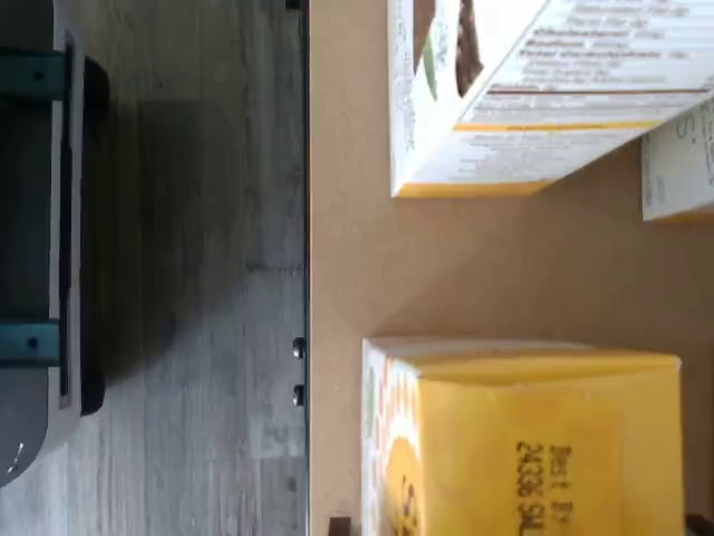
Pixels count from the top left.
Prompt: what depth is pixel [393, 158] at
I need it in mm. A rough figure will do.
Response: 236 millimeters.

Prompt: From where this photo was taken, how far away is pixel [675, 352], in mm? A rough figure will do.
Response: 247 millimeters.

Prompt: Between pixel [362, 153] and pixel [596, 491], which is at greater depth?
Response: Pixel [362, 153].

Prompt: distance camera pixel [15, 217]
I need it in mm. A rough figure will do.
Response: 612 millimeters.

